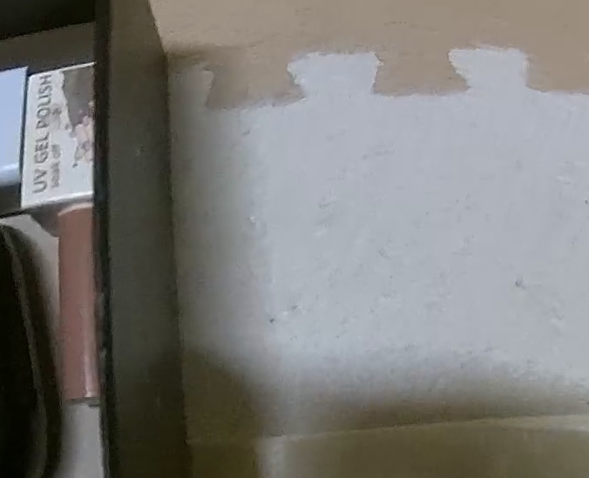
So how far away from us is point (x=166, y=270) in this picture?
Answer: About 0.141 m from the camera.
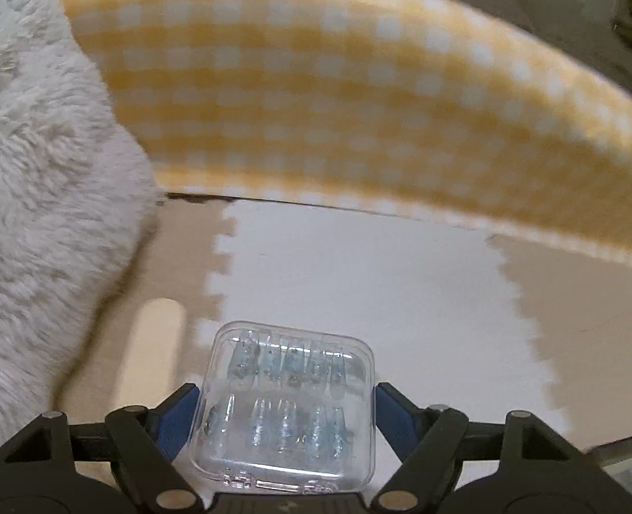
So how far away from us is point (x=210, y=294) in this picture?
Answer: About 0.276 m from the camera.
